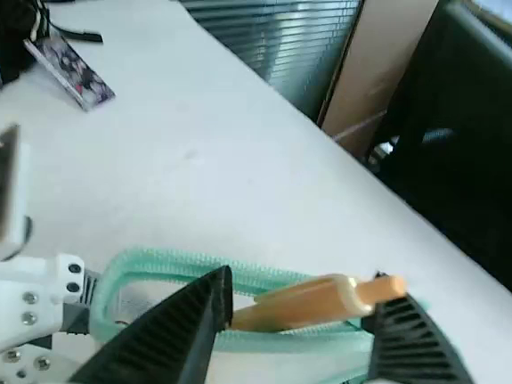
[request] how long is the thing, the small printed card @ [52, 51]
(Unit: meters) Just the number.
[reply] 0.096
[request] The small printed card @ [52, 51] and the tan pen @ [332, 298]: which one is nearer to the camera?
[reply] tan pen
